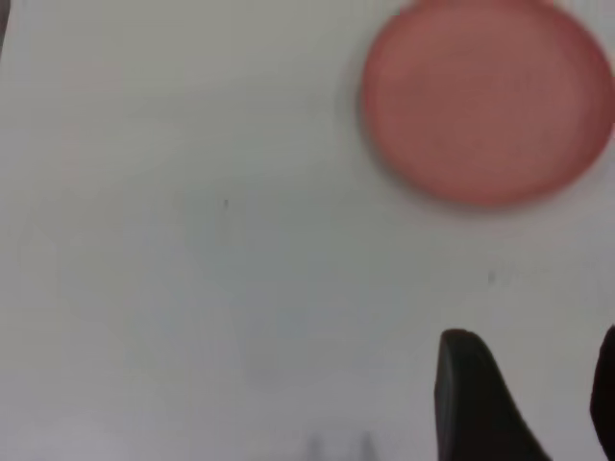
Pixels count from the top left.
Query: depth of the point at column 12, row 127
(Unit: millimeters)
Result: 501 millimeters
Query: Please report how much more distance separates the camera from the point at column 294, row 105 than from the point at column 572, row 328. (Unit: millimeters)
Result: 69 millimeters
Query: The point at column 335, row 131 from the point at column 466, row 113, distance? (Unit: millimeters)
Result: 107 millimeters
